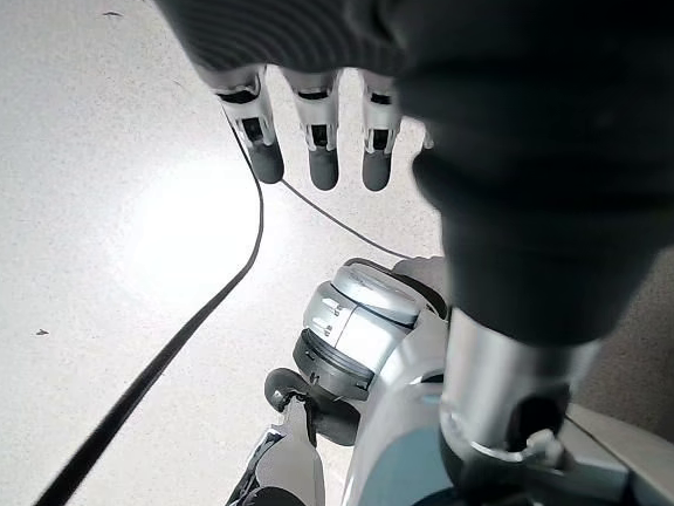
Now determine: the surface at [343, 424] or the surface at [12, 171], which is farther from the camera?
the surface at [12, 171]
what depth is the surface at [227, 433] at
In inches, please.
25.1 inches
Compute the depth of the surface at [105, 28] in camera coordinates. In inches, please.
27.1 inches
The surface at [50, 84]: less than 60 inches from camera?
yep
